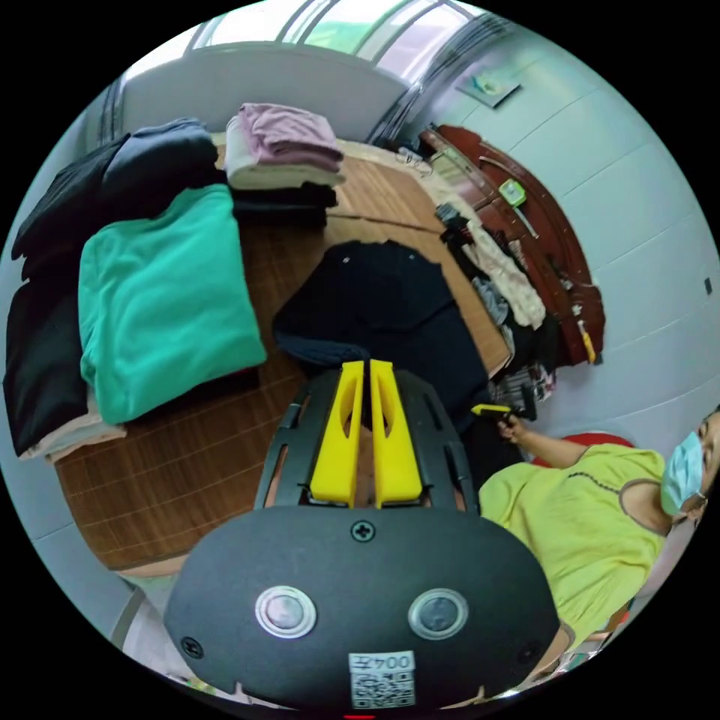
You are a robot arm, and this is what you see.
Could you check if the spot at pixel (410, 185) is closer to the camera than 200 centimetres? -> Yes
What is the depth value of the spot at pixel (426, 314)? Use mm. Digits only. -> 789
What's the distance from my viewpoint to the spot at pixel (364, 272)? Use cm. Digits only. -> 71.0
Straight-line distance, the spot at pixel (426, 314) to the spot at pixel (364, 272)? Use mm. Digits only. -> 287
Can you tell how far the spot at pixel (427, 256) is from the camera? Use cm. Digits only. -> 96.8
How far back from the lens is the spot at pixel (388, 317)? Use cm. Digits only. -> 69.8
